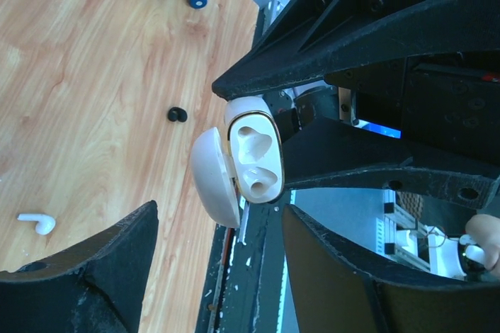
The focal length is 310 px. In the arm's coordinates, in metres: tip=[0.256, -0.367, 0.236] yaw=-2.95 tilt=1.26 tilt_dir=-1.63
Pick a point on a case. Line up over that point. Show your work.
Case: at (256, 159)
Where the gripper would land: (219, 208)
Gap right in the picture ≈ -0.004 m
Gap up in the picture ≈ 0.016 m
Picture right, in the arm's axes = (cos(yaw), sin(yaw)) = (cos(-2.95), sin(-2.95)) = (-0.982, -0.190)
Picture up, in the arm's axes = (-sin(yaw), cos(yaw)) = (0.190, -0.982)
Move = gap right × picture right + gap up × picture up = -0.004 × (-0.982, -0.190) + 0.016 × (0.190, -0.982) = (0.007, -0.015) m
Target = tip + move = (0.256, -0.367) + (0.007, -0.015) = (0.263, -0.382) m
Distance to move = √(0.007² + (-0.015)²) = 0.017 m
Lined up to begin with (within 0.02 m)? 0.017 < 0.02, so yes
